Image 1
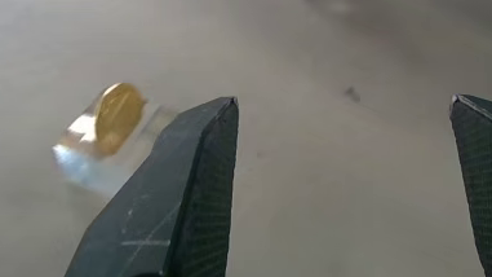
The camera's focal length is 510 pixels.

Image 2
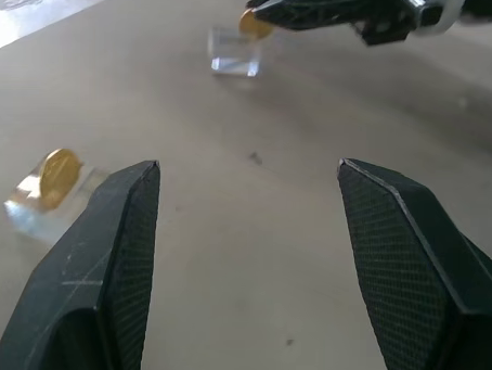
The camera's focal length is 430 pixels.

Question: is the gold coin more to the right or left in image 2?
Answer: left

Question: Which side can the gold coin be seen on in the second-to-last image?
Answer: left

